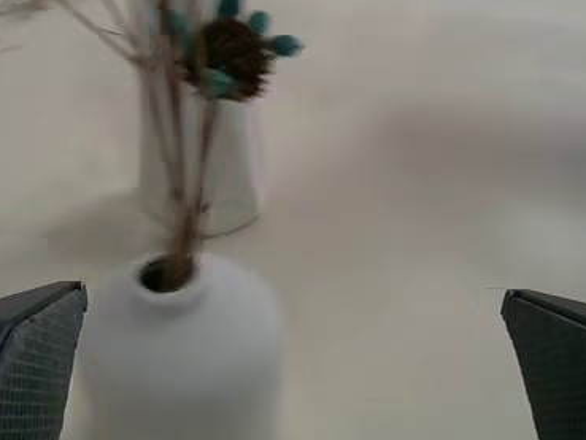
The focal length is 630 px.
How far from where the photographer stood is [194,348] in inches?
6.99

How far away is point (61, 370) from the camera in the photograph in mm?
89

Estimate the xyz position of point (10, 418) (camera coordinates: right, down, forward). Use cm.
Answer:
(-3.3, 2.3, 6.9)

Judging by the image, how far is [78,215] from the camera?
0.36 metres

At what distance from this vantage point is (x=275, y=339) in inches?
7.57

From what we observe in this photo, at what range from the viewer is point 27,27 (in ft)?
1.95

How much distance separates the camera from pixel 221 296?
0.19m

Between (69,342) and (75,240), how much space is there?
0.26 meters

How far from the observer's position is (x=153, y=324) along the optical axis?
0.18m

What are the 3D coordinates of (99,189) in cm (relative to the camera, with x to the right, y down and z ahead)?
(-11.9, -1.8, 37.8)

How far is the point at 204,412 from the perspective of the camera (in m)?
0.18

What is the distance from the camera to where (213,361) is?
0.581ft

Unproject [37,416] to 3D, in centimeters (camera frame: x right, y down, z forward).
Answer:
(-3.3, 2.5, 7.7)
